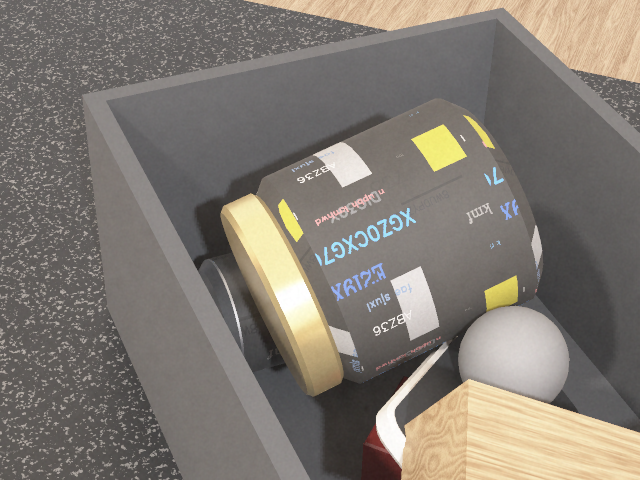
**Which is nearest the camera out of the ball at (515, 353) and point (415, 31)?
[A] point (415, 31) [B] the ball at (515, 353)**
[B]

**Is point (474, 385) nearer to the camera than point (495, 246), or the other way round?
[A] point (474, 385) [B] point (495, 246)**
[A]

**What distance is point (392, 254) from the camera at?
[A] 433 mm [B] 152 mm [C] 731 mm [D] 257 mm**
[A]

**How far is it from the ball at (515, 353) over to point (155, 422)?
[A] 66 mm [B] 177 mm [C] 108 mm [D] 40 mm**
[B]

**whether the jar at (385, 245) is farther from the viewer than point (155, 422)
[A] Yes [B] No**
[B]

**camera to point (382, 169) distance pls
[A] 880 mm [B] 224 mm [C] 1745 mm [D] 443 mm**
[D]

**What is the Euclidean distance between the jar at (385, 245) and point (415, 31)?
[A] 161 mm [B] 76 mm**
[A]

